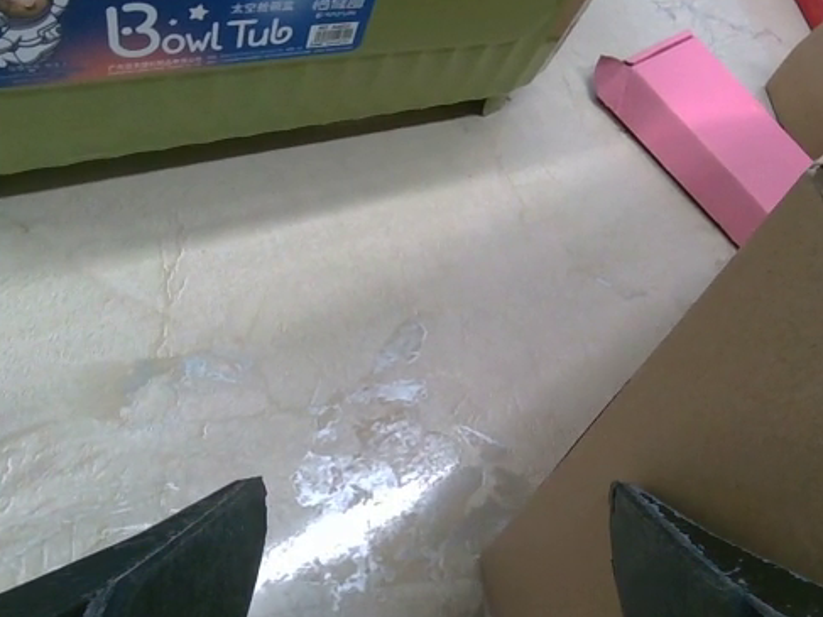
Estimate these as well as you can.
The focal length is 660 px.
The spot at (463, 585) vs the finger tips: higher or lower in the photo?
Lower
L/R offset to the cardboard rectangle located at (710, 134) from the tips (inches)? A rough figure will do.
6 right
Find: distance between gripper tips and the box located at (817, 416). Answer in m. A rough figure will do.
0.08
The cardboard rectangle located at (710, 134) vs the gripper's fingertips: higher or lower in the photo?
Higher
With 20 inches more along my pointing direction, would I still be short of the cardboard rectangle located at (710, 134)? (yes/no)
No
